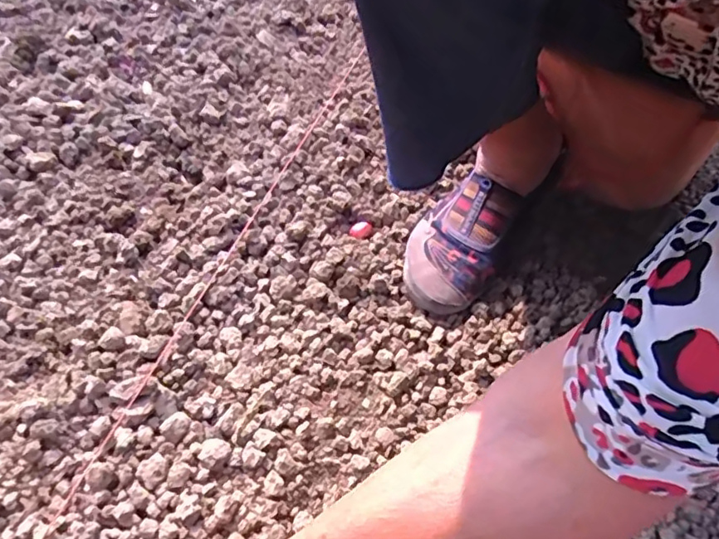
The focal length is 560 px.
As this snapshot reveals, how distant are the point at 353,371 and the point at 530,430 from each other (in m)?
0.261

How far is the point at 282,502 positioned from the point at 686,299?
328mm

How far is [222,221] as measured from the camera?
556 millimetres

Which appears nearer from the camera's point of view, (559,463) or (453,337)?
(559,463)

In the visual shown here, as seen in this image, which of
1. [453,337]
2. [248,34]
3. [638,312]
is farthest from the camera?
[248,34]

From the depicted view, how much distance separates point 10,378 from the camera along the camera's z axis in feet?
1.504

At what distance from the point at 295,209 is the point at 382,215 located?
9.2 centimetres

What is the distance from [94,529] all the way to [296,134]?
438 mm

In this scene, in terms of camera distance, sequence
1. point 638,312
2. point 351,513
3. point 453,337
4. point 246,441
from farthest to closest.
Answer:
1. point 453,337
2. point 246,441
3. point 351,513
4. point 638,312

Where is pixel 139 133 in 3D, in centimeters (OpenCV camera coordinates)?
(-25.2, -15.5, 64.3)

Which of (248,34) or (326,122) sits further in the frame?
(248,34)

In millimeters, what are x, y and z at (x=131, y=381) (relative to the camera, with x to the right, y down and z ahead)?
(-182, 89, 451)

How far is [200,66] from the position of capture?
737 millimetres

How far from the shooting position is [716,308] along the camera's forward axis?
0.175 m

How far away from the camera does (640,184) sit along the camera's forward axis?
58.0 centimetres

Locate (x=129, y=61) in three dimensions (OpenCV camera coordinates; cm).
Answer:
(-29.4, -26.6, 72.1)

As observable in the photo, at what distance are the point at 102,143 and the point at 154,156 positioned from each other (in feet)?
0.191

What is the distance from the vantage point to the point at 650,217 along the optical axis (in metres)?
0.631

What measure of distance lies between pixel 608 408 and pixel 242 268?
397 mm

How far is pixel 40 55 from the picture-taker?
2.431 feet

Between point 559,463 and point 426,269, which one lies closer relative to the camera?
point 559,463

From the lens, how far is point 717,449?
18.2cm

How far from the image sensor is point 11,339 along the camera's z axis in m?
0.475
